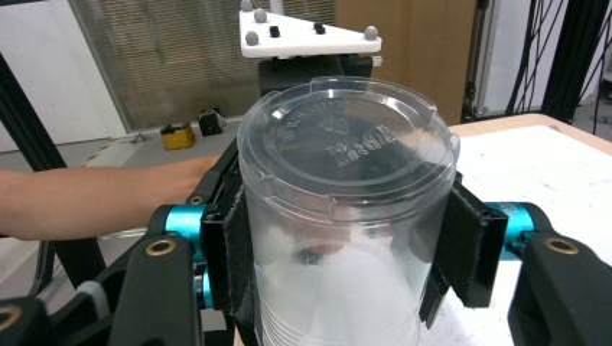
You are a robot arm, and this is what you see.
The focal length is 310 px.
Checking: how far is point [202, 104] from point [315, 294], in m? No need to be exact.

2.44 m or so.

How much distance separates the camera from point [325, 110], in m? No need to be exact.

Its depth is about 0.09 m.

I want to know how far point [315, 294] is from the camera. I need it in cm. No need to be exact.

8 cm from the camera.

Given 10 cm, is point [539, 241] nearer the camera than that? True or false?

True

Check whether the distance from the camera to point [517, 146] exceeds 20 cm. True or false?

True

